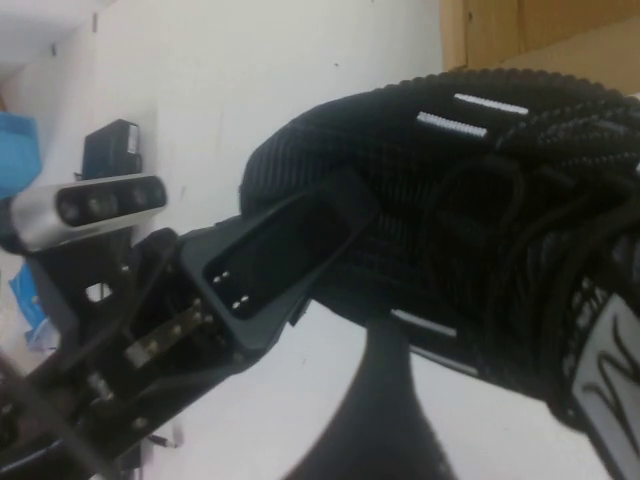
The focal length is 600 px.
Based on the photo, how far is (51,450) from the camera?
0.270 metres

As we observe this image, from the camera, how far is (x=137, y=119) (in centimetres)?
93.3

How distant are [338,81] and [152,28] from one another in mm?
418

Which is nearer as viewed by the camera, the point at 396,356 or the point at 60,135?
the point at 396,356

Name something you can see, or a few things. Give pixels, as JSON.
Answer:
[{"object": "shoe", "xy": [450, 170]}]

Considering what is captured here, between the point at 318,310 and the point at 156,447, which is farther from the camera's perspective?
the point at 156,447

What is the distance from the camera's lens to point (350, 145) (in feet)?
0.710

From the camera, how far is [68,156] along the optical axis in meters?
1.065

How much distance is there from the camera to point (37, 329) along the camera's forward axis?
93.9 cm

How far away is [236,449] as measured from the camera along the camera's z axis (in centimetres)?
68.5

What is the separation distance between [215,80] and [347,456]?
79.3 centimetres

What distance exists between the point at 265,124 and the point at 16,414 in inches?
20.61

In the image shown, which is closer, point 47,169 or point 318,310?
point 318,310

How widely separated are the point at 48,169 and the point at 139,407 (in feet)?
3.195

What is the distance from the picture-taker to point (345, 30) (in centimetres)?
67.1

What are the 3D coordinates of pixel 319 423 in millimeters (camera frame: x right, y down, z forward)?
(8, 180, 612)

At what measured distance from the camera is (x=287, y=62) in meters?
0.727

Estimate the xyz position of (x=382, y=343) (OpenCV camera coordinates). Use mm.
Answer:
(13, 17, 108)
